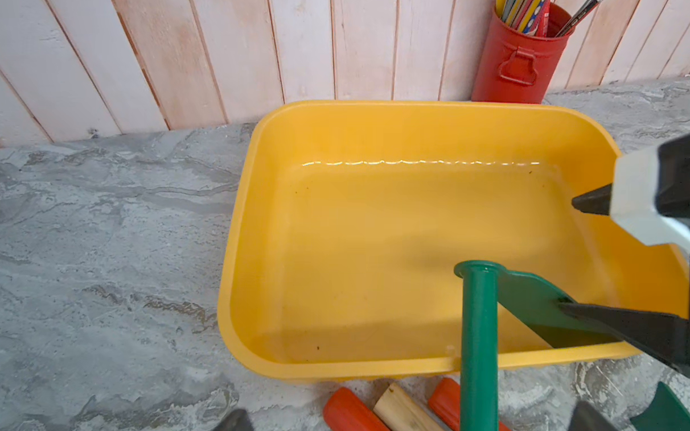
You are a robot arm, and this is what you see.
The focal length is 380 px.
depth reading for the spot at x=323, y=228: 37.3 cm
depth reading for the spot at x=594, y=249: 33.9 cm
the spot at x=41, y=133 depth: 47.7 cm
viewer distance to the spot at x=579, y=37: 46.2 cm
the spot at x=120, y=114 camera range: 47.4 cm
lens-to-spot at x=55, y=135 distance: 48.2 cm
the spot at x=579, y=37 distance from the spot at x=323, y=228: 41.7 cm
